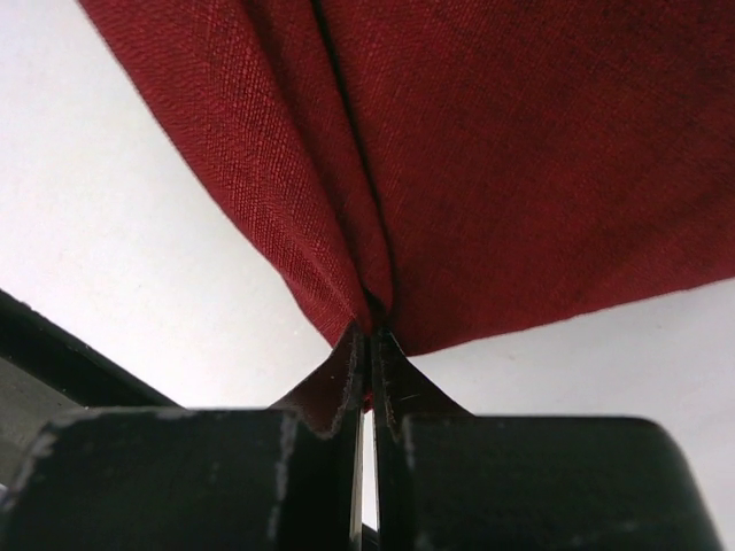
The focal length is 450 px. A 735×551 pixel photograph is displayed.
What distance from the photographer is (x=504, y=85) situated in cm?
12.4

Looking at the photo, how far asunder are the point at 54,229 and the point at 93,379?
0.087 m

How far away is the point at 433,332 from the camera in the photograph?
0.163 metres

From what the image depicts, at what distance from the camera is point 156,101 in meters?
0.130

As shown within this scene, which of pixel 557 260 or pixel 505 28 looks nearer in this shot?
pixel 505 28

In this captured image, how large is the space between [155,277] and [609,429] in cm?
18.2

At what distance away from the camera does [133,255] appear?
0.178 metres

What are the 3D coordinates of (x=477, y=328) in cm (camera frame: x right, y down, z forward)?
(4.0, 1.9, 16.3)

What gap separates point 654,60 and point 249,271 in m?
0.144

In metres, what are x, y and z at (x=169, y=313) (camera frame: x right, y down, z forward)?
(-0.085, 0.016, 0.192)

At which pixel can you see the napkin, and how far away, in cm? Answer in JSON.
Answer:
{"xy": [517, 149], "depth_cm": 13.3}

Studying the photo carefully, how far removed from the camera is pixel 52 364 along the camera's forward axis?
0.735 ft

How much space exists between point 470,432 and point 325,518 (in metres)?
0.032

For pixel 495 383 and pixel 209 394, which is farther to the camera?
pixel 209 394

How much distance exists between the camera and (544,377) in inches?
6.99

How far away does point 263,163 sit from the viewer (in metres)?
0.131

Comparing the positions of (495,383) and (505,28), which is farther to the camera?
(495,383)

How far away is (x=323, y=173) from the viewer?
0.442 feet
